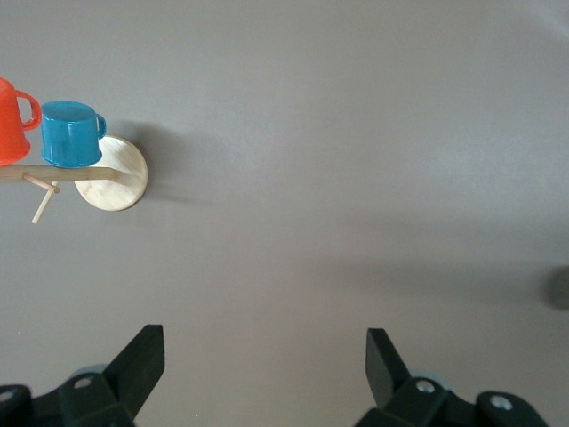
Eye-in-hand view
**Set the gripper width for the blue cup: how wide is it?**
About 8.5 centimetres, judging by the image.

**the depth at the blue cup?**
Roughly 45.0 centimetres from the viewpoint.

